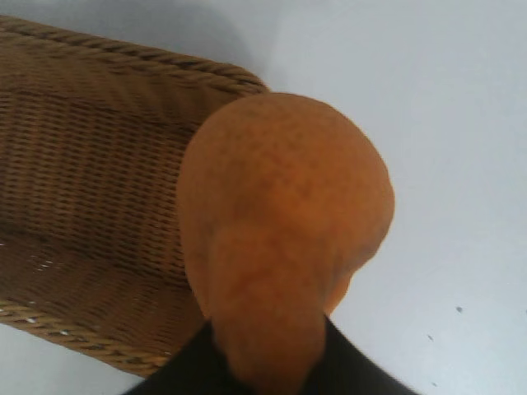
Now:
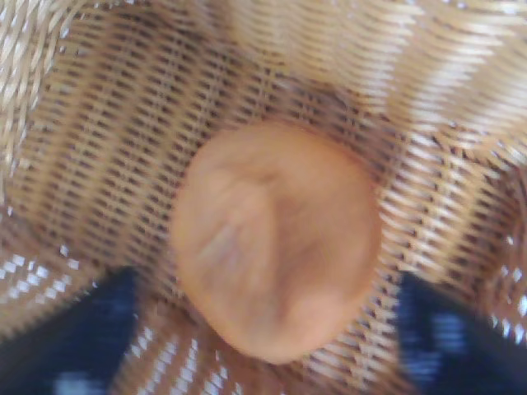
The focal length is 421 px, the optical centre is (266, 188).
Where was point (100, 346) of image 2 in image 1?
on the gripper
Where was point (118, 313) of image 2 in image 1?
on the gripper
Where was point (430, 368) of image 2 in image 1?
on the gripper
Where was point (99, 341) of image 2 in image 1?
on the gripper
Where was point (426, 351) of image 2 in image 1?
on the gripper
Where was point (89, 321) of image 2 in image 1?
on the gripper
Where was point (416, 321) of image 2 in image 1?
on the gripper
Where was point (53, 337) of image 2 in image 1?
on the gripper
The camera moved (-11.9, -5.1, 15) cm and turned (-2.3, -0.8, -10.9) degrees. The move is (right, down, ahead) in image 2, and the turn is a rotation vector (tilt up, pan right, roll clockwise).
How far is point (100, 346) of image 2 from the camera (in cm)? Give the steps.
Same point in image 1: it moves with the camera, so can't triangulate
Depth ≈ 8.1 cm
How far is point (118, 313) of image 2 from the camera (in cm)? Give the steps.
Same point in image 1: it moves with the camera, so can't triangulate
Depth ≈ 9.2 cm
